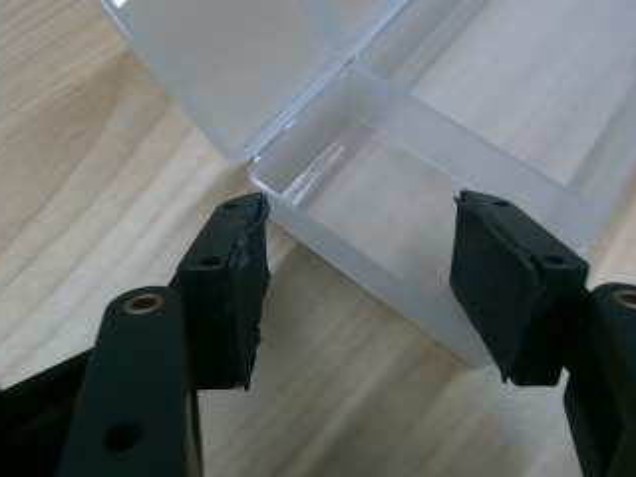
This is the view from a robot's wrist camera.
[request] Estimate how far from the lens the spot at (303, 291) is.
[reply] 4.3 inches
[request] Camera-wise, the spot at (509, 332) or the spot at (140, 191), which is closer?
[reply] the spot at (509, 332)
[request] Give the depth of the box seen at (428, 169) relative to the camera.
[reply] 4.6 inches
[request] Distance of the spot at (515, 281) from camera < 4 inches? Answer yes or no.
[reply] yes
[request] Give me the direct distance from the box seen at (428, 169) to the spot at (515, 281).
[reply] 2.1 inches
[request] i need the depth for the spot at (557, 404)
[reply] 3.8 inches
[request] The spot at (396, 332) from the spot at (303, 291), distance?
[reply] 1.0 inches
